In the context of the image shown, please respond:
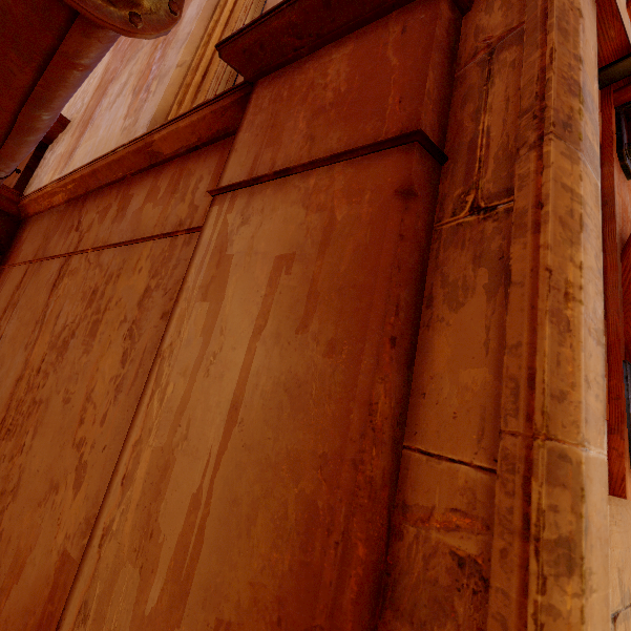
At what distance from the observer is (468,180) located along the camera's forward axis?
1.01m

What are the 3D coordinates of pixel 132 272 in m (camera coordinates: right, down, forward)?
(-1.24, -0.29, 2.30)

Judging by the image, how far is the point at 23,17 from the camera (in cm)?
168

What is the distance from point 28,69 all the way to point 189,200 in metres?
1.09

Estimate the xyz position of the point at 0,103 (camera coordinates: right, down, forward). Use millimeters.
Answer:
(-2131, -1437, 2311)

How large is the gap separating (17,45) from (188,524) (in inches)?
101

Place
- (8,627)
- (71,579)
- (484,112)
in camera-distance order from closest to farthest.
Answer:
(484,112) < (71,579) < (8,627)

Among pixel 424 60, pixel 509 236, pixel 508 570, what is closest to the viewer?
pixel 508 570

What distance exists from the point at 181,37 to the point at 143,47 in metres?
1.32

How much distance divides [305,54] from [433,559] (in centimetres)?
202

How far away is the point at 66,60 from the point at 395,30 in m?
1.82

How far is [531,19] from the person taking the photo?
1.01m

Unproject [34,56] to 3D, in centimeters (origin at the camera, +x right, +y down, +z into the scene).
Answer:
(-155, -143, 188)

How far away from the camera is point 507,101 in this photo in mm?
999

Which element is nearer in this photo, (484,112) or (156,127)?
(484,112)

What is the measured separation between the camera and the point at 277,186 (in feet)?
4.50

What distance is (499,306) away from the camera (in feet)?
2.63

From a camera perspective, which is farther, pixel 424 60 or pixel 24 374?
pixel 24 374

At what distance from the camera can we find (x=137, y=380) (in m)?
1.81

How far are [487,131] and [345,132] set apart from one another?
0.49 m

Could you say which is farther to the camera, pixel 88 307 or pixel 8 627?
pixel 88 307

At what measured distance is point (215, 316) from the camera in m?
1.28

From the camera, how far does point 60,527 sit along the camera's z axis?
1.71 metres
